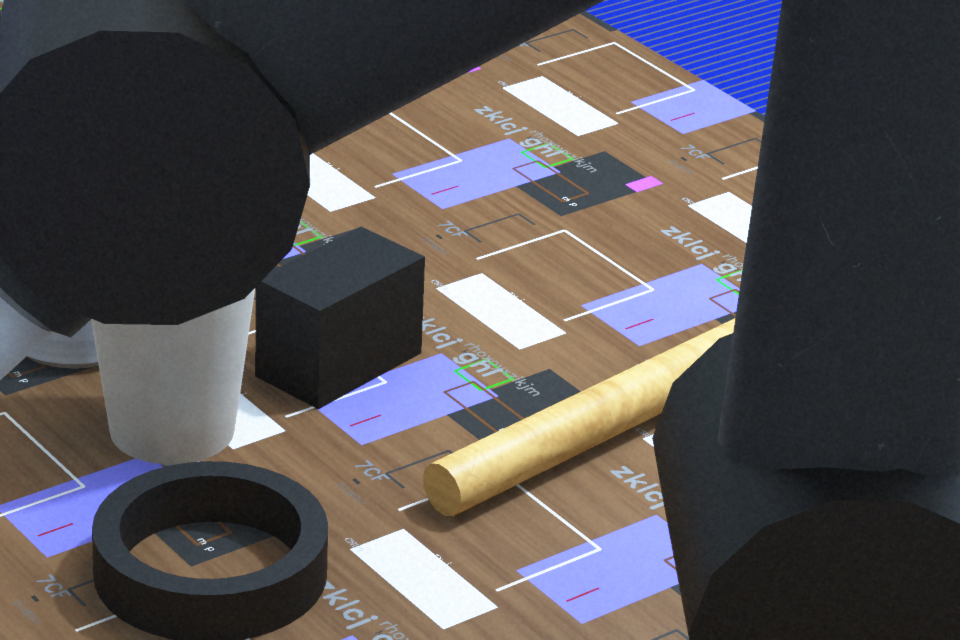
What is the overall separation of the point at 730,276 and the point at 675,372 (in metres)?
0.139

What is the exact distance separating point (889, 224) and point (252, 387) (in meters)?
0.567

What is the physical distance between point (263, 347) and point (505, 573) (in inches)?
7.35

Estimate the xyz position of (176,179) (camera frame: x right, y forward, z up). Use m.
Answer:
(-0.093, 0.926, 0.043)

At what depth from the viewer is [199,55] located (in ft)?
2.969

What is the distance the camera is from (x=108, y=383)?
134.1 cm

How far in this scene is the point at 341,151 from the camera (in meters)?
1.618

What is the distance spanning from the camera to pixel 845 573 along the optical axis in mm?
937

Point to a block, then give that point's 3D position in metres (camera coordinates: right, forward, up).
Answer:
(339,317), at (-0.064, 1.382, 0.001)

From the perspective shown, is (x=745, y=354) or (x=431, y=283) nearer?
(x=745, y=354)

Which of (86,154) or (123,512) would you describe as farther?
(123,512)

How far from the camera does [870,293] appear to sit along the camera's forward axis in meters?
0.907

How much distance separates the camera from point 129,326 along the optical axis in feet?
4.293

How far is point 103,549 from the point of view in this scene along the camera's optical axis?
1252mm

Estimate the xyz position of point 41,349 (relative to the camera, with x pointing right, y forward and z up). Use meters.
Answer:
(-0.204, 1.408, -0.014)

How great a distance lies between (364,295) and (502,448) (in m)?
0.111

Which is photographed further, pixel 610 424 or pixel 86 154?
pixel 610 424

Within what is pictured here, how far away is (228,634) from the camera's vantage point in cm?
123.9
